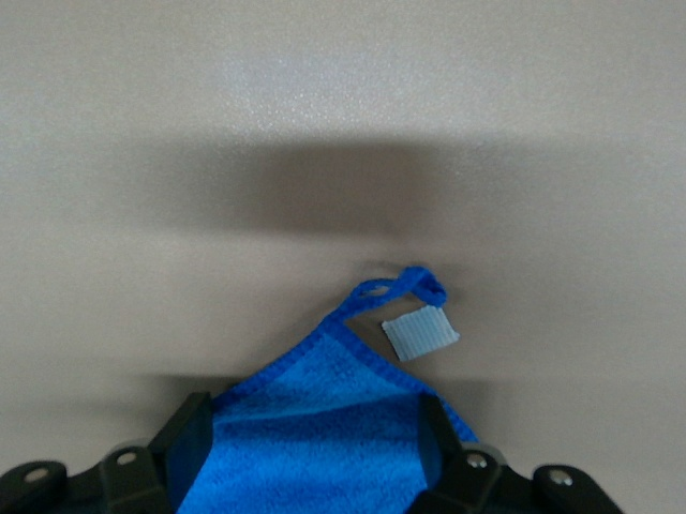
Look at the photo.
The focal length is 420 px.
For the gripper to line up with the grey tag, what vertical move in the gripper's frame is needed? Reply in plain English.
Around 35 mm up, I think.
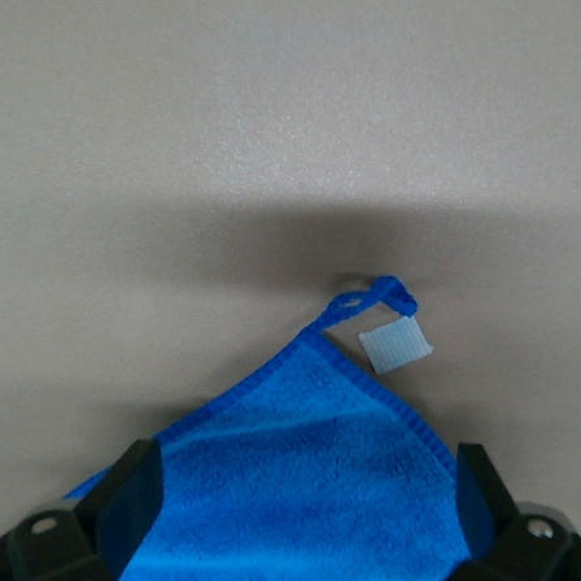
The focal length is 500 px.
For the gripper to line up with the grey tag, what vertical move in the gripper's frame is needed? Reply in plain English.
Around 30 mm up, I think.
